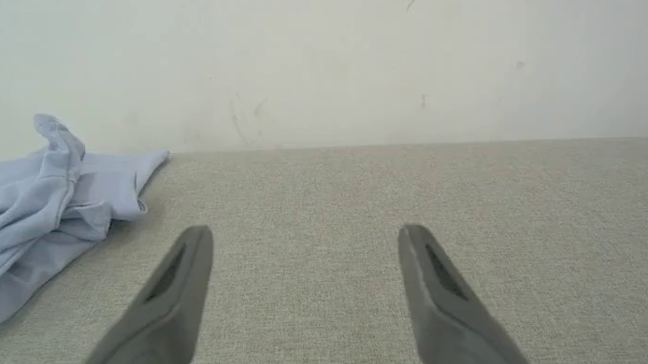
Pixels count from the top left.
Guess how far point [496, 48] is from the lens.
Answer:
around 603 millimeters
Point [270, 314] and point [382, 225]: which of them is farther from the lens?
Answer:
point [382, 225]
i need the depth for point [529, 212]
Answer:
around 369 millimeters
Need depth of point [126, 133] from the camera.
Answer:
around 664 millimeters
